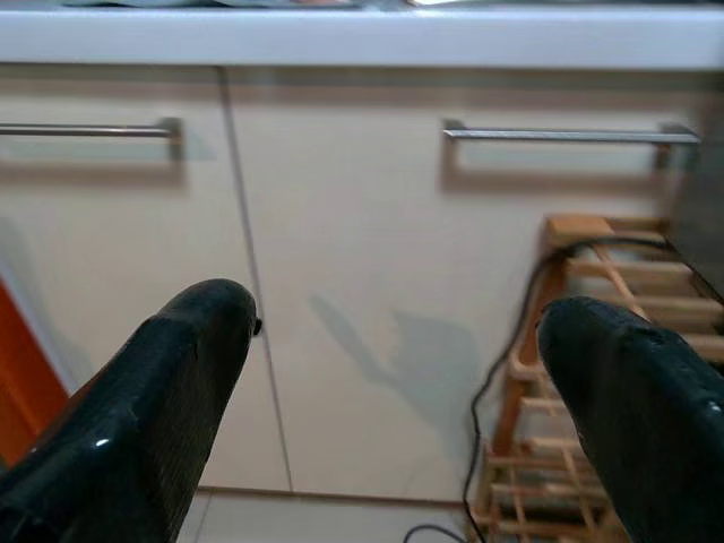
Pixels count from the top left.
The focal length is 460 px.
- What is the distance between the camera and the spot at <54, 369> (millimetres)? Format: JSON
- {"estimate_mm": 590}
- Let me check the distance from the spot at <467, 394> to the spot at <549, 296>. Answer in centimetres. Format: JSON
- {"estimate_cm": 19.0}
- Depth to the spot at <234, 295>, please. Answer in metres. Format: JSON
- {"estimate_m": 0.096}
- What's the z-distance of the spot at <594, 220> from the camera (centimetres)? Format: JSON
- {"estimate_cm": 42.0}
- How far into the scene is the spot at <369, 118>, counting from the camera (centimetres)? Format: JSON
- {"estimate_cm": 38.7}
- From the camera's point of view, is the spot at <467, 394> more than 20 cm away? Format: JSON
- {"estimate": true}
